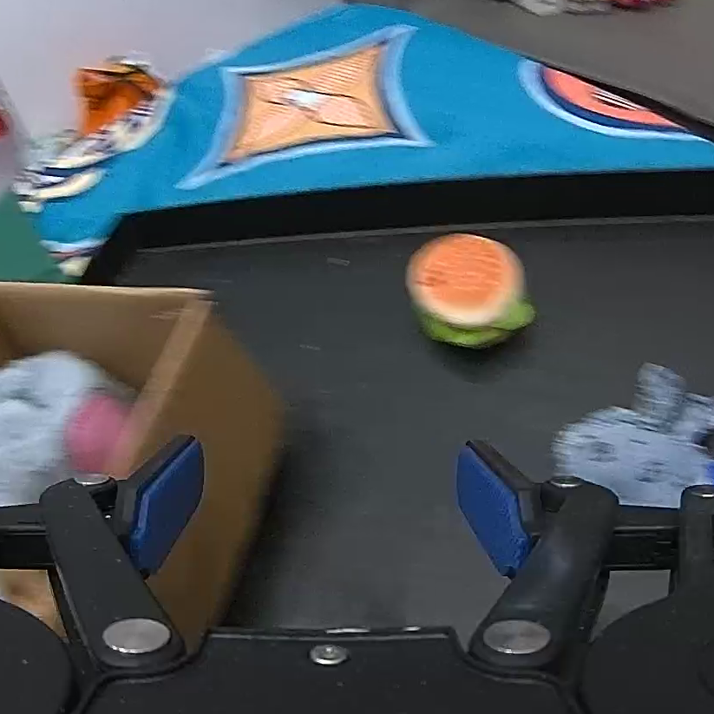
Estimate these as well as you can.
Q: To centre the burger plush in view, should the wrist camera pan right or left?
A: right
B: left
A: A
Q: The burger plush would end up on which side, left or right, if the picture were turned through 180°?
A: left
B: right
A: A
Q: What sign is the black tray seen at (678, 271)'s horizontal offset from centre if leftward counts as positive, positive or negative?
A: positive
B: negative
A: B
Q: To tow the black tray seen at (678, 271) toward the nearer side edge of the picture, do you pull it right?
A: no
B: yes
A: B
